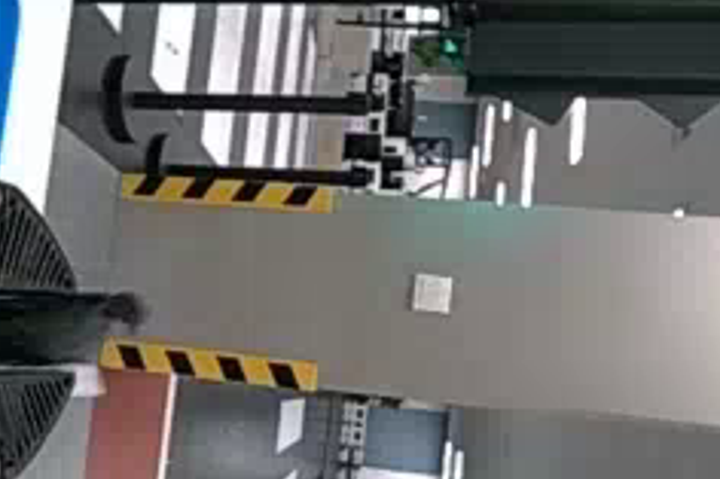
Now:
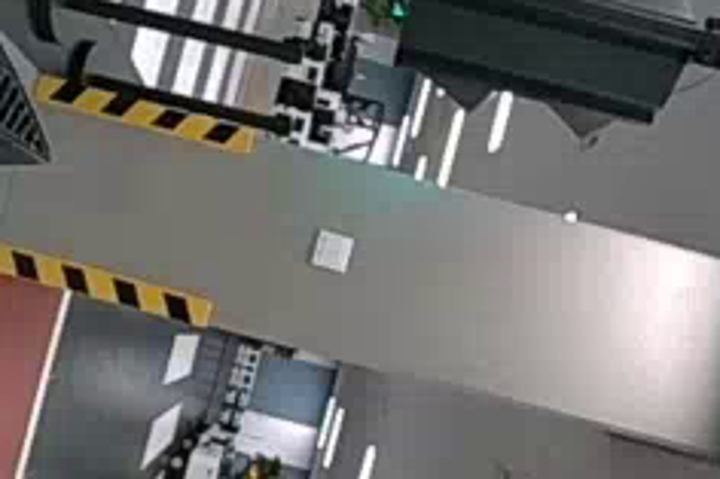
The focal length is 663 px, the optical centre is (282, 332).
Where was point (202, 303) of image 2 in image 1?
[308, 367]
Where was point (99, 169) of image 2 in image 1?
[188, 252]
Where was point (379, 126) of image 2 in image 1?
[450, 162]
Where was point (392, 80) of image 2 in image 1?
[454, 116]
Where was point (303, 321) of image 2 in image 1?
[413, 370]
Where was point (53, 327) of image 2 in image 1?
[164, 416]
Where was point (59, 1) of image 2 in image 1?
[129, 103]
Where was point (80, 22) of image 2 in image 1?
[151, 119]
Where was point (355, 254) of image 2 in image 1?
[457, 293]
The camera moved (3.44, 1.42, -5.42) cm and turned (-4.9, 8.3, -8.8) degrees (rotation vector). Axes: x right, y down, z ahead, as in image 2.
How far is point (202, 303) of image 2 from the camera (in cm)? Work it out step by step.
Match in image 1: (308, 367)
Lens distortion: small
Corrected for the turn = (308, 367) rotated by (4.9, -8.3, 8.8) degrees = (211, 307)
Disparity in x = 211 - 202 = 9 px, too small to triangulate
Estimated depth ≈ 224.1 cm
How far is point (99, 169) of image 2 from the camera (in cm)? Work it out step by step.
Match in image 1: (188, 252)
Lens distortion: small
Corrected for the turn = (188, 252) rotated by (4.9, -8.3, 8.8) degrees = (104, 169)
Disparity in x = 104 - 99 = 5 px, too small to triangulate
Estimated depth ≈ 223.8 cm
